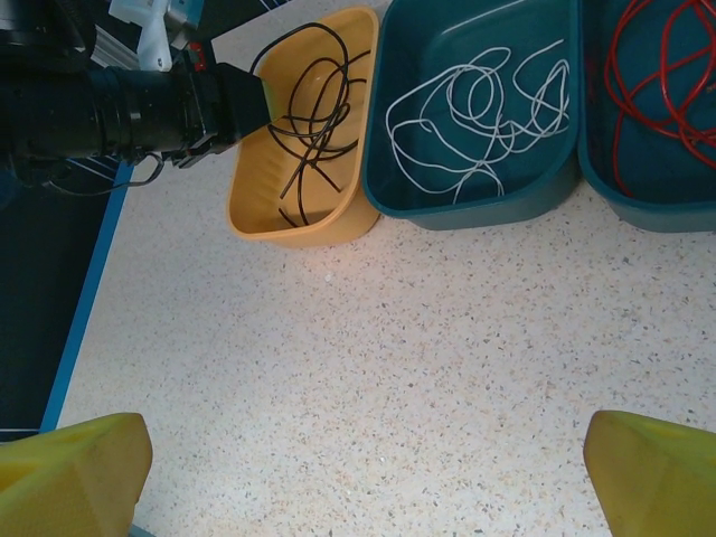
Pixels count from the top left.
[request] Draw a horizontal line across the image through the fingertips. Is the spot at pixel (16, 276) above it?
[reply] yes
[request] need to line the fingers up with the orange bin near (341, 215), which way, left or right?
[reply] left
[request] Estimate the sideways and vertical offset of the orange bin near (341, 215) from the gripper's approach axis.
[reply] 1.8 cm left and 4.7 cm down
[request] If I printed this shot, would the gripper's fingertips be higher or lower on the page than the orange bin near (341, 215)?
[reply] lower
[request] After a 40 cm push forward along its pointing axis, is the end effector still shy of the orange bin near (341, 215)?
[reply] no
